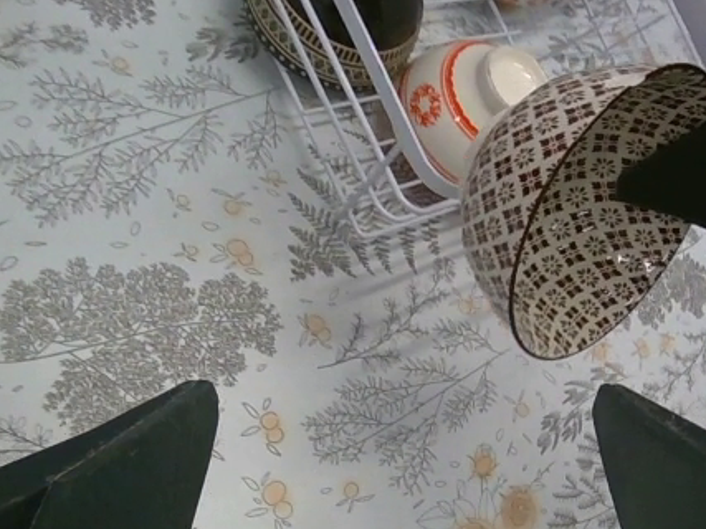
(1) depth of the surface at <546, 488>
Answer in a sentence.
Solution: It's about 395 millimeters away.
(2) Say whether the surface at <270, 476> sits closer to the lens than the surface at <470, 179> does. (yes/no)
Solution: No
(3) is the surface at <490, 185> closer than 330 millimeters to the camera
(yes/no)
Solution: Yes
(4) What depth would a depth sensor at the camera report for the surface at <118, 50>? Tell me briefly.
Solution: 373 millimeters, roughly.
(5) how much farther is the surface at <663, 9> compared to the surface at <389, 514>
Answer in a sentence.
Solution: The surface at <663, 9> sits 298 millimeters further back.
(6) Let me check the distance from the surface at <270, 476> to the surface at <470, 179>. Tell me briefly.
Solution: About 186 millimeters, straight-line.
